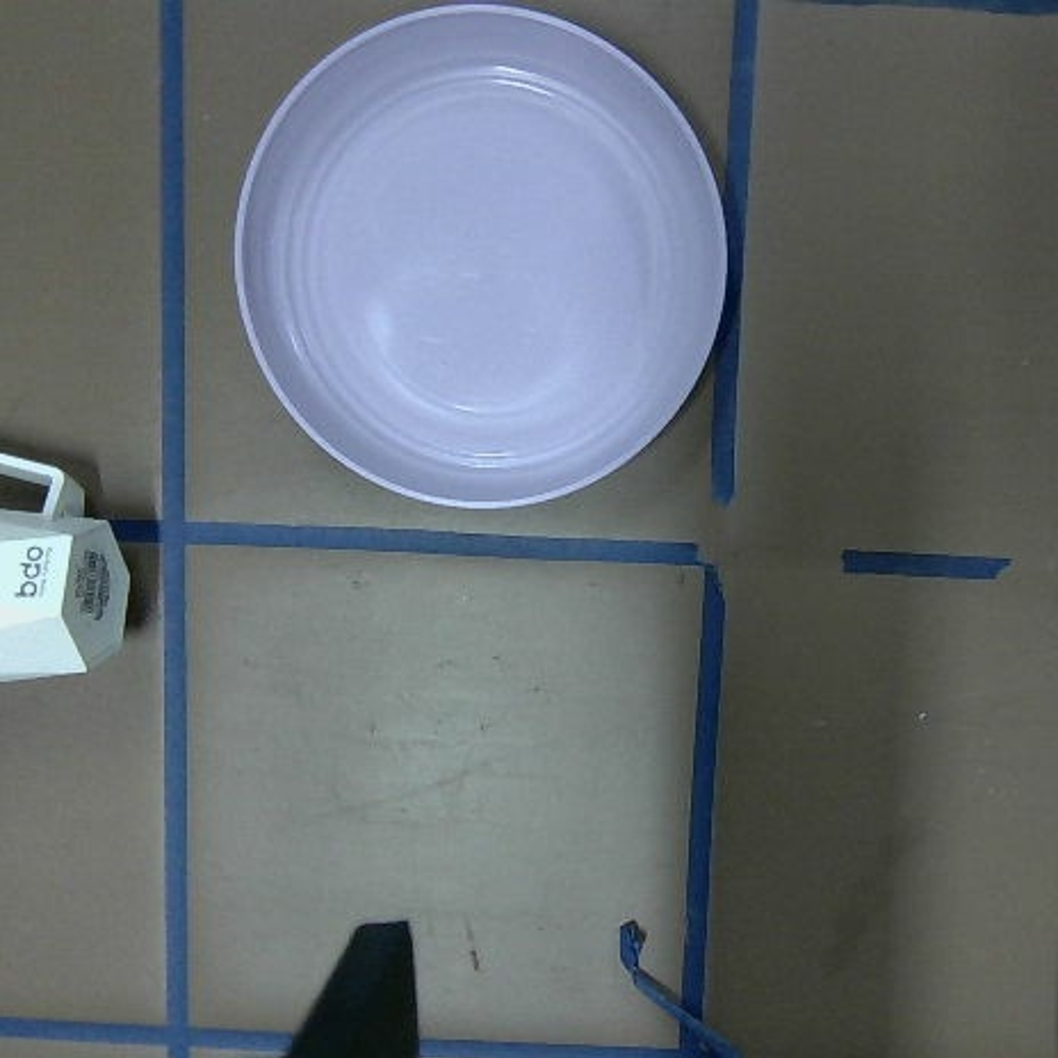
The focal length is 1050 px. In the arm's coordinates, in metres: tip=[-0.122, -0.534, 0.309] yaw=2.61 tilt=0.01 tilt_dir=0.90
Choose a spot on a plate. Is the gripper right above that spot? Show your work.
Plate: at (482, 240)
Going straight down, the gripper lands at: (692, 600)
Offset right in the picture ≈ -0.089 m
Offset up in the picture ≈ 0.155 m
Picture right, in the arm's axes = (cos(yaw), sin(yaw)) = (cos(2.61), sin(2.61)) = (-0.862, 0.507)
Picture up, in the arm's axes = (-sin(yaw), cos(yaw)) = (-0.507, -0.862)
Move = offset right × picture right + offset up × picture up = -0.089 × (-0.862, 0.507) + 0.155 × (-0.507, -0.862) = (-0.002, -0.179) m
Goal = tip + move = (-0.122, -0.534) + (-0.002, -0.179) = (-0.124, -0.713) m
Length of the move = √((-0.002)² + (-0.179)²) = 0.179 m
Lined up (within 0.02 m)? 0.179 ≥ 0.02, so no
